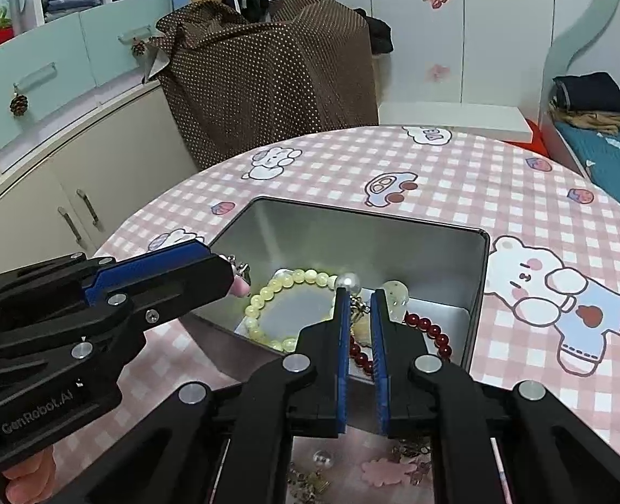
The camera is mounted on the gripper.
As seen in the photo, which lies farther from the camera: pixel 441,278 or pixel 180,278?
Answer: pixel 441,278
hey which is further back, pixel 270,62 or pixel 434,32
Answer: pixel 434,32
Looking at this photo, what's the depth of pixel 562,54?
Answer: 89.5 cm
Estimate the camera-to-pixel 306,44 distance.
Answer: 69.2 cm
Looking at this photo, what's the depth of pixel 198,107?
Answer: 88.6 cm
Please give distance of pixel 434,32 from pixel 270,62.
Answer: 85.3 cm
